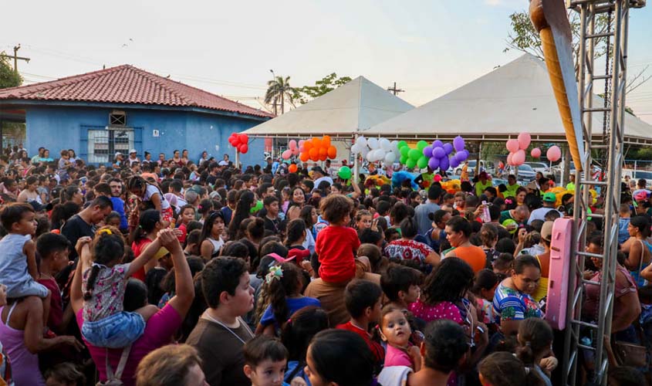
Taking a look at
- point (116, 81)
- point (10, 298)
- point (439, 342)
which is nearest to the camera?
point (439, 342)

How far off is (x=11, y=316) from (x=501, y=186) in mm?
9267

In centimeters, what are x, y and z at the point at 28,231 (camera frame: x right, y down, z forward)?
(-219, 29, 351)

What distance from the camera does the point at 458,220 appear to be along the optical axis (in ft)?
13.8

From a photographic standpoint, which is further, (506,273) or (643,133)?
(643,133)

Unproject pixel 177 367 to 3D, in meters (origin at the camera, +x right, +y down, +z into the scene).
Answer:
(-0.54, 0.63, 1.72)

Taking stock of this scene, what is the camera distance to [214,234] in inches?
193

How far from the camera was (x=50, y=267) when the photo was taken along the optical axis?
3.35 metres

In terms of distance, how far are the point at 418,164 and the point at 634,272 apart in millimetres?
7111

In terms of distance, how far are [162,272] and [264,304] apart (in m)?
1.09

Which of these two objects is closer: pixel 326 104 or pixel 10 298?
pixel 10 298

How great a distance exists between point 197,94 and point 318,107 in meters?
8.85

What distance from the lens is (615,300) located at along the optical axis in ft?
13.3

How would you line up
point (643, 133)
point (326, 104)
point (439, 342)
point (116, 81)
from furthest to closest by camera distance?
point (116, 81) → point (326, 104) → point (643, 133) → point (439, 342)

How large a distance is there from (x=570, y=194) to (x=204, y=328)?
25.8 ft

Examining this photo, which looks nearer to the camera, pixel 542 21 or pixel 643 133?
pixel 542 21

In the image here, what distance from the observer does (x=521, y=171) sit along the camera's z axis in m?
25.8

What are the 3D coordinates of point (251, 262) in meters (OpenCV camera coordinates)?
(-0.69, 0.64, 4.43)

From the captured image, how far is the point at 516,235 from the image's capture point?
22.6 feet

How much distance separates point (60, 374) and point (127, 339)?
0.80 m

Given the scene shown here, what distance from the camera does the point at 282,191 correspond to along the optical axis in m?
8.18

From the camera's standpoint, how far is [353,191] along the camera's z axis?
358 inches

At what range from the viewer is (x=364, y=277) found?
370cm
